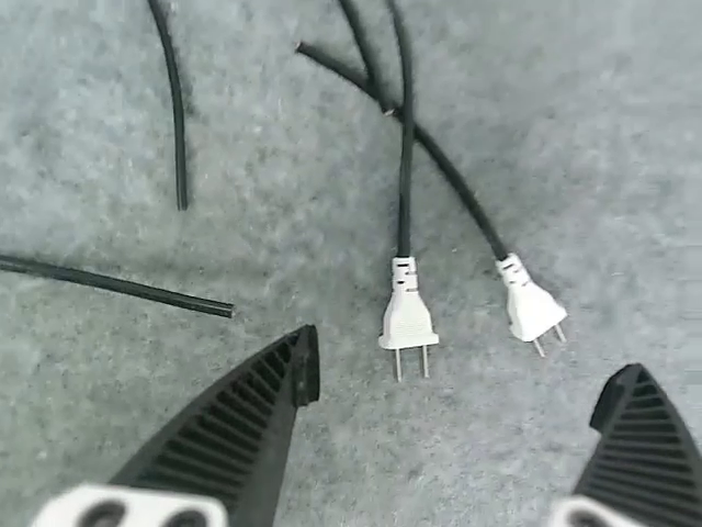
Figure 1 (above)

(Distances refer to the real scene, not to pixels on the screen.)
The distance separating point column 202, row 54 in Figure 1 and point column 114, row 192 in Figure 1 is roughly 61 millimeters.
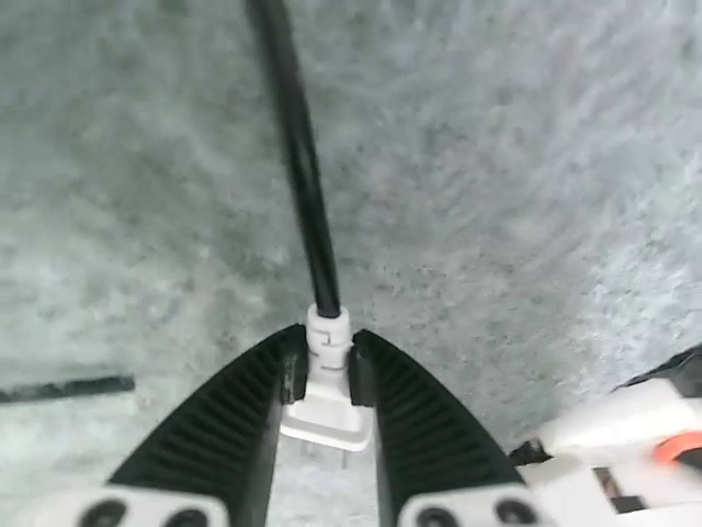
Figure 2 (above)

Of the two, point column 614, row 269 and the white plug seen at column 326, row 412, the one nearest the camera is the white plug seen at column 326, row 412.
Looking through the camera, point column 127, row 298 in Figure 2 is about 125 millimeters away.
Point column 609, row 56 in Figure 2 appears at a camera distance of 107 millimeters.
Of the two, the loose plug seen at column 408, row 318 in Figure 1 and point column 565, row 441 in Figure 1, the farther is point column 565, row 441 in Figure 1.
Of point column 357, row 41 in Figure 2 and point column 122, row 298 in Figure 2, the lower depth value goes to point column 357, row 41 in Figure 2.
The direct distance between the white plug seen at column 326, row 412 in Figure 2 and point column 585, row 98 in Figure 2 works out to 97 millimeters.
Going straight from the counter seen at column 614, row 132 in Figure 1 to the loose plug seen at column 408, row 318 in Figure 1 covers 134 millimeters.
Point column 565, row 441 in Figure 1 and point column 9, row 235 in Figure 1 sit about 260 millimeters from each other.
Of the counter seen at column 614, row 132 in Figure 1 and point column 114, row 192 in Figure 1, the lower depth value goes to point column 114, row 192 in Figure 1.
